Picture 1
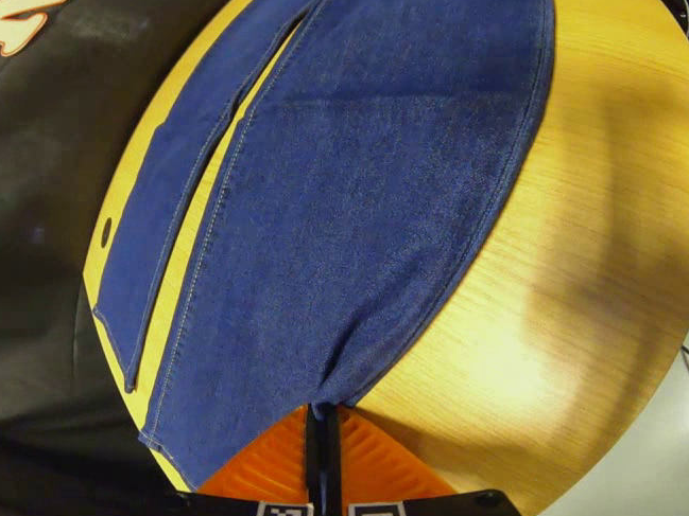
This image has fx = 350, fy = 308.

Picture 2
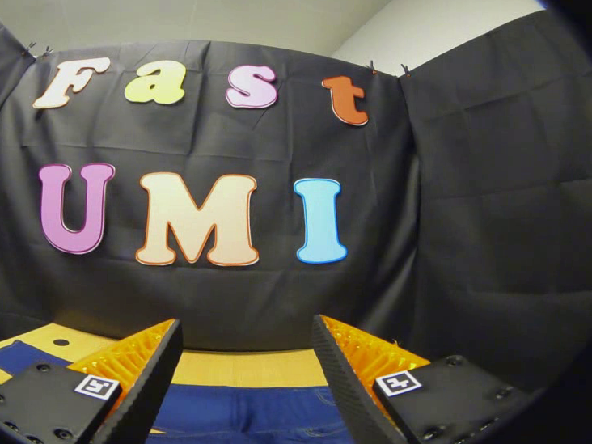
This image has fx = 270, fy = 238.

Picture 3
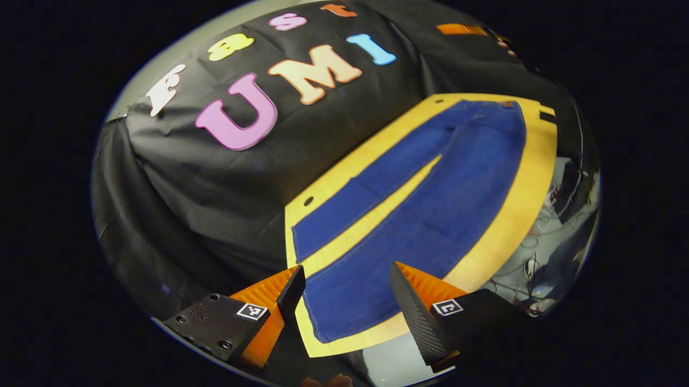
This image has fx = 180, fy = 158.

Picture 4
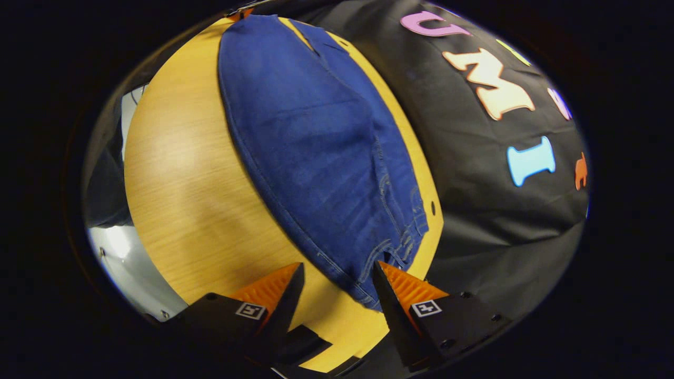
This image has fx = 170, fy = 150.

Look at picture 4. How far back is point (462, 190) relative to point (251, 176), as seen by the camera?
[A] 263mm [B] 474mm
B
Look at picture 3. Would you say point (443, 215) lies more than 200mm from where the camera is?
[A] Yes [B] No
A
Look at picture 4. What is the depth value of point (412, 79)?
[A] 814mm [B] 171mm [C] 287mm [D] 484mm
D
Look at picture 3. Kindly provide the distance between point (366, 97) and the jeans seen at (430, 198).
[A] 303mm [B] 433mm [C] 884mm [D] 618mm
D
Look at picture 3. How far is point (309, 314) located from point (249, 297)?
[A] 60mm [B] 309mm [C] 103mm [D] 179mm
B
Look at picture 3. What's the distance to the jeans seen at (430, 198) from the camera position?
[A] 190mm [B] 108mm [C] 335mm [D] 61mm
C
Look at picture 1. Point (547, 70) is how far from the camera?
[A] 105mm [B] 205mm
A
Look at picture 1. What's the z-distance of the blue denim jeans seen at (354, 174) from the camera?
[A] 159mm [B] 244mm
A
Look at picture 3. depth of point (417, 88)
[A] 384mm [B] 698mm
B
